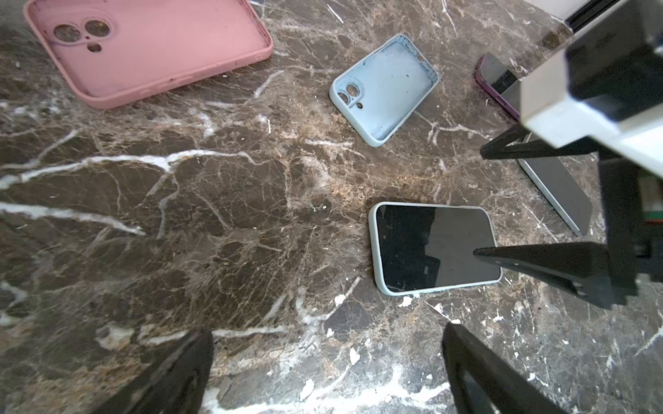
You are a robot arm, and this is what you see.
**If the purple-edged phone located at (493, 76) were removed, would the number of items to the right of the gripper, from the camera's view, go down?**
yes

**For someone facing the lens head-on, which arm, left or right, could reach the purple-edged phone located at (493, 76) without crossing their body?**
left

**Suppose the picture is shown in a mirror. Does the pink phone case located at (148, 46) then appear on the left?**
no

